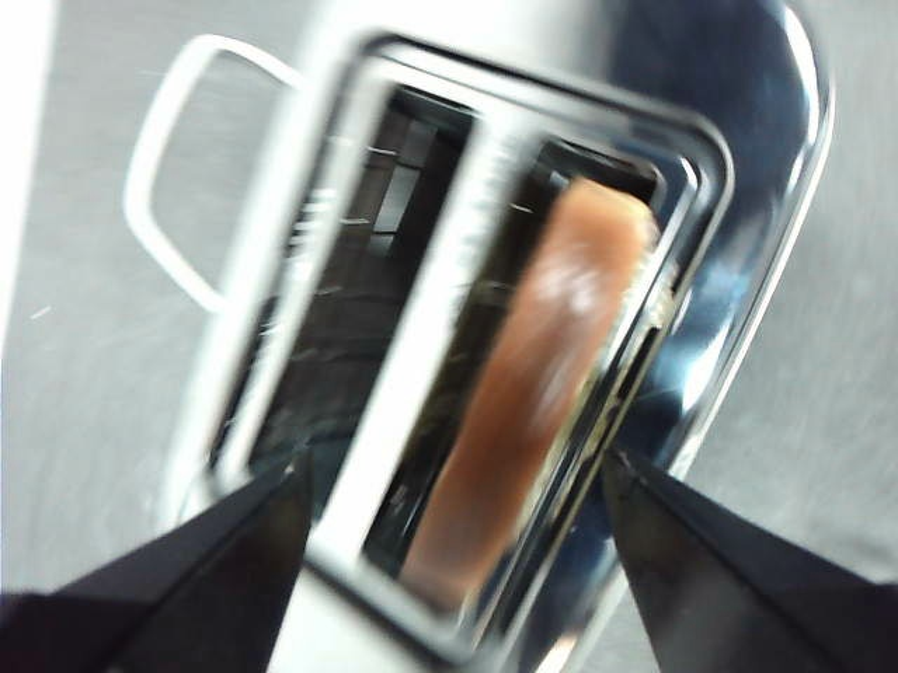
tool tip to the slice, in tool frame
In mm, please. Reply in plain English.
Relative to the gripper's fingertips, the slice is positioned 18 mm to the right, 15 mm up and 10 mm forward.
